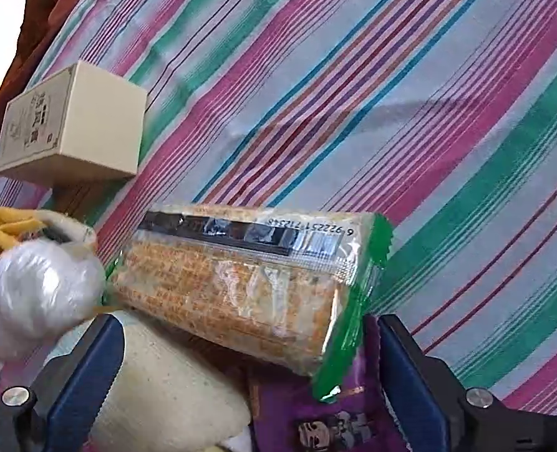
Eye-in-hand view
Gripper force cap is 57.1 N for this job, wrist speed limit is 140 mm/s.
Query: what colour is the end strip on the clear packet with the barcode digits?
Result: The end strip is green.
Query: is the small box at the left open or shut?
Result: The small box looks shut.
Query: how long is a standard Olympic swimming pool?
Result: An Olympic pool is 50 metres long.
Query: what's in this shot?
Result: A clear packet of light brown food lies among a purple wrapper, a cream box and some pale items on a striped cloth, with dark gripper fingers at the bottom edge.
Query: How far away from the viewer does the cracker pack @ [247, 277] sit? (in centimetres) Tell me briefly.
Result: 10.7 cm from the camera.
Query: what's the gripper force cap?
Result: 57.1 N
